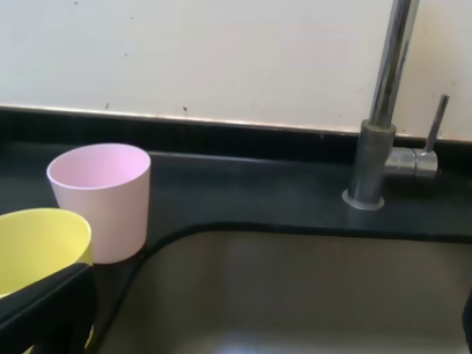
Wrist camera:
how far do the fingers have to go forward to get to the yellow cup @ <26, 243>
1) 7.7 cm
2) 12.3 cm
2
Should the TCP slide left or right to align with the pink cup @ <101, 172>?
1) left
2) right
1
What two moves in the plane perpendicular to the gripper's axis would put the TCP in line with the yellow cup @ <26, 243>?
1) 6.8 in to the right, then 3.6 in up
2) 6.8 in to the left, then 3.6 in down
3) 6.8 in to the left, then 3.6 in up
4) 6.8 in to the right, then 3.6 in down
2
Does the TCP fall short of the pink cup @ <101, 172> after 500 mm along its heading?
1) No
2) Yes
1
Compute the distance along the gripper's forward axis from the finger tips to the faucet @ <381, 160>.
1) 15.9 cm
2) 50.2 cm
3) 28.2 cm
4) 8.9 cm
3
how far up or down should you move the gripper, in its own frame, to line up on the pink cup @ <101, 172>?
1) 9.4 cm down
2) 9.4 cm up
1
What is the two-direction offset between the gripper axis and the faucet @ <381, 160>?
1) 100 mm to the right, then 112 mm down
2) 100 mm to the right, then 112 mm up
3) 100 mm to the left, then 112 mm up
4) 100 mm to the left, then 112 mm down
1
